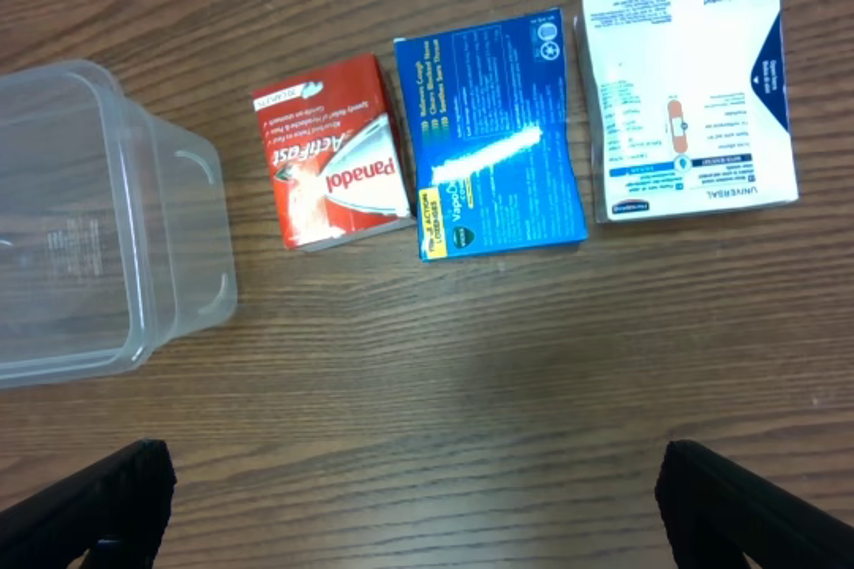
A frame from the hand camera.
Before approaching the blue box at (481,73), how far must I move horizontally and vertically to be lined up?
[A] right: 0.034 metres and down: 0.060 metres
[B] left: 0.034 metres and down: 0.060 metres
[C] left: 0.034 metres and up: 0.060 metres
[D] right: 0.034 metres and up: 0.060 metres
D
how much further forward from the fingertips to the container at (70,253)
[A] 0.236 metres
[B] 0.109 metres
A
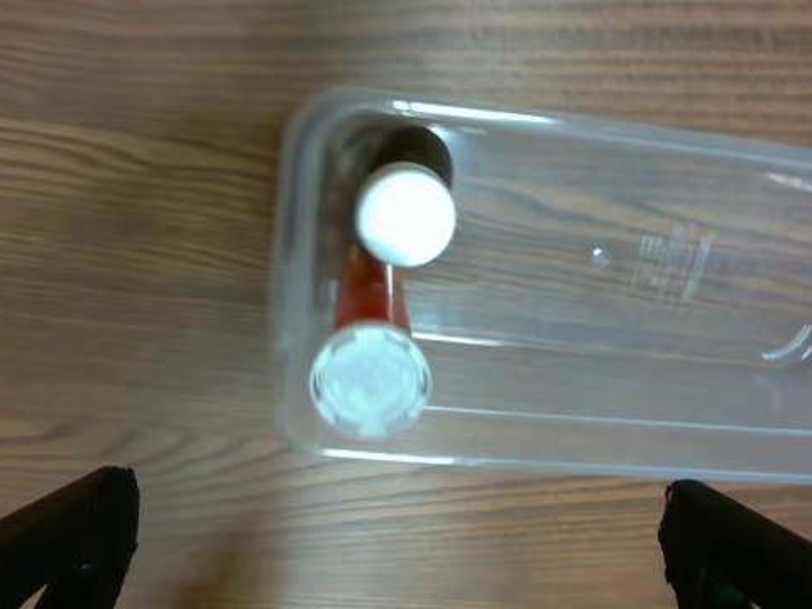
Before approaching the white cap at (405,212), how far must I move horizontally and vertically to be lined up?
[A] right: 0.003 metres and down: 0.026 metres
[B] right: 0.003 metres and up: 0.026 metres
B
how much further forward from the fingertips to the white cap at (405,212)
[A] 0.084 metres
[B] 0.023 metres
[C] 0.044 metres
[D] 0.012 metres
A
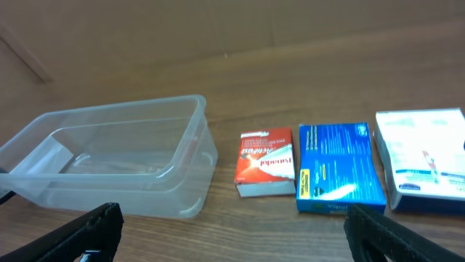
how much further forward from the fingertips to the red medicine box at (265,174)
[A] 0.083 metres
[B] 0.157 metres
B
